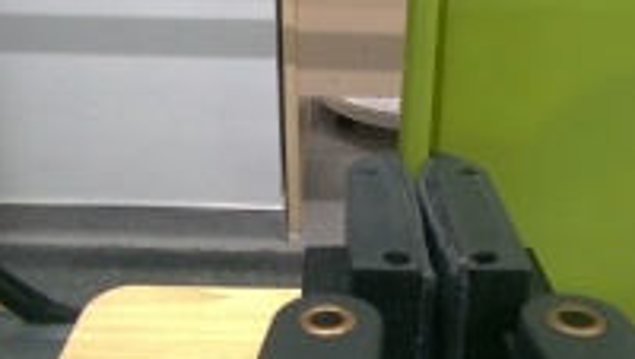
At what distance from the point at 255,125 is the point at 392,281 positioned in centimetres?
132.4

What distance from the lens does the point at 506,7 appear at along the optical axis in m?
0.141

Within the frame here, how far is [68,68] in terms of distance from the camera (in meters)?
1.335

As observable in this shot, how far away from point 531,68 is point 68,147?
1.398 m

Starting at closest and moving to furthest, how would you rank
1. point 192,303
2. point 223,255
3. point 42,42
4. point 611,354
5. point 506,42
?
point 611,354, point 506,42, point 192,303, point 42,42, point 223,255

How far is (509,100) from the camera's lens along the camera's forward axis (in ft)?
0.481

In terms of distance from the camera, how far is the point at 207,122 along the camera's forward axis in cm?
138.7

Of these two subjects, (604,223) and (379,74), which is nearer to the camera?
(604,223)

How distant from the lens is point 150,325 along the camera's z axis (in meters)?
0.391

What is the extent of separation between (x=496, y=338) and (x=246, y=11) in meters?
1.248

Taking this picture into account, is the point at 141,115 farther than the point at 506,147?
Yes

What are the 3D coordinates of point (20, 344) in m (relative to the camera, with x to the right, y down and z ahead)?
(-0.552, 0.308, 1.303)

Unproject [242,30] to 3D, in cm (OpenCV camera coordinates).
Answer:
(-13.8, -27.9, 129.1)

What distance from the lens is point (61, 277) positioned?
141.4cm

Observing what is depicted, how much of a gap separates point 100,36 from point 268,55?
316 mm

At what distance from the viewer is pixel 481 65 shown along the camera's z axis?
0.476 ft

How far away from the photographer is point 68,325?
4.423 feet

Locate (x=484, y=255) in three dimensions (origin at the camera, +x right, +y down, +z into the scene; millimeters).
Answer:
(20, 9, 81)

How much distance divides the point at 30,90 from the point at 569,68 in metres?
1.371

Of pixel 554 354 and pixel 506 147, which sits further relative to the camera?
pixel 506 147

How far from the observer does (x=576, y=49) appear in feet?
0.465

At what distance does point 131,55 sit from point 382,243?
51.45 inches

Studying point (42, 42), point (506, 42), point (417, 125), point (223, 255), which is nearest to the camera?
point (417, 125)
